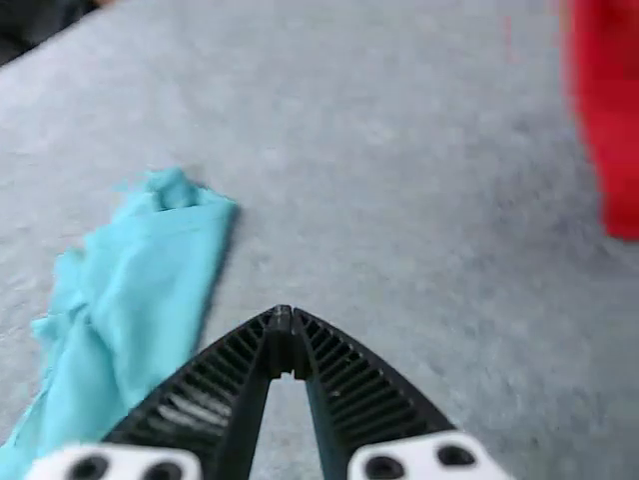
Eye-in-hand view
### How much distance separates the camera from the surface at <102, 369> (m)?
Roughly 0.293 metres.

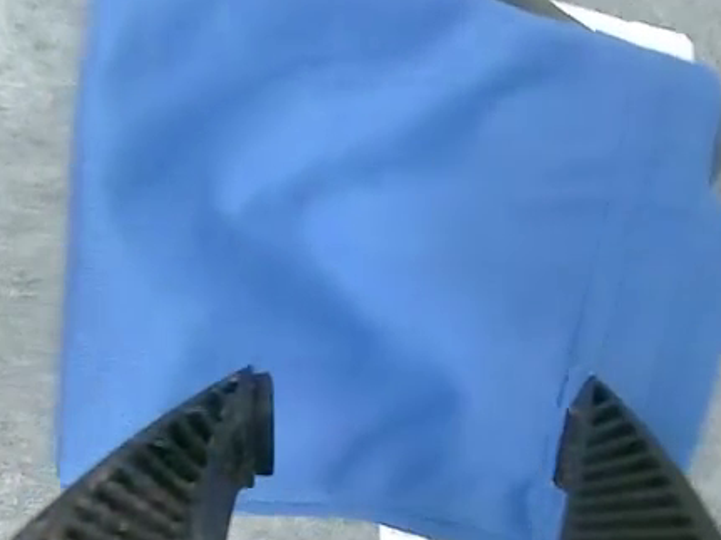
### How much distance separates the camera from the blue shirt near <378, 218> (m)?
Roughly 0.187 metres.

